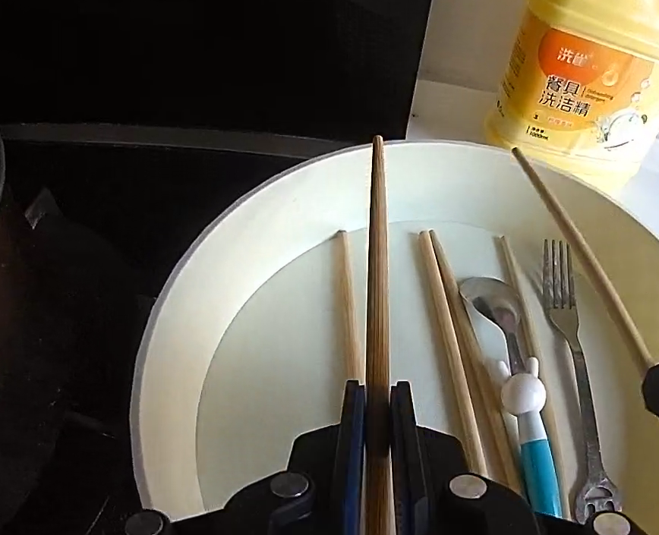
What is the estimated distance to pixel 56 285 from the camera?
18.2cm

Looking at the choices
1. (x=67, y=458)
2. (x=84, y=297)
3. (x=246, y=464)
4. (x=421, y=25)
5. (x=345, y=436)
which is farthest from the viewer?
(x=421, y=25)

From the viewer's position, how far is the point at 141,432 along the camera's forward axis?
0.479 ft

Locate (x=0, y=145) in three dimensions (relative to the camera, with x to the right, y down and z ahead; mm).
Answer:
(-119, -44, 133)

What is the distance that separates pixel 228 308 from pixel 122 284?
0.060 m

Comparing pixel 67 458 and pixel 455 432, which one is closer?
pixel 67 458

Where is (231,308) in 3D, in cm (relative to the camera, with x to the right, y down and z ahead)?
(-5.0, 2.1, 23.3)

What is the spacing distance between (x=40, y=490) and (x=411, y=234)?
239 mm

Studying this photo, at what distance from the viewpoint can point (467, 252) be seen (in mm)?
268

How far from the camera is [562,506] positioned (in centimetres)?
17.8

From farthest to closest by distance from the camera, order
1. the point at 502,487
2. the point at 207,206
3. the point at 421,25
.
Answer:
the point at 207,206
the point at 421,25
the point at 502,487

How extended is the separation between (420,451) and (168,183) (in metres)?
0.301

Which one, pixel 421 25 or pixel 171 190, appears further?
pixel 171 190

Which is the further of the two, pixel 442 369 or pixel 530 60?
pixel 530 60

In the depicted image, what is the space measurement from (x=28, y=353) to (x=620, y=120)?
369mm

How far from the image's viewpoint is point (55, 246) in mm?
238

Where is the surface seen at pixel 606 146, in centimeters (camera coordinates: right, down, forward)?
(20.5, -9.3, 29.6)

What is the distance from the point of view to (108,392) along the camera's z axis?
0.604 ft

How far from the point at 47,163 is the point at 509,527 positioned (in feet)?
1.385

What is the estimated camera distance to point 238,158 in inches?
13.81

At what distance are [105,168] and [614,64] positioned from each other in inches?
15.17

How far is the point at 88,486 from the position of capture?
16.0cm

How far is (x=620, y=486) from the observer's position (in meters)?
0.184
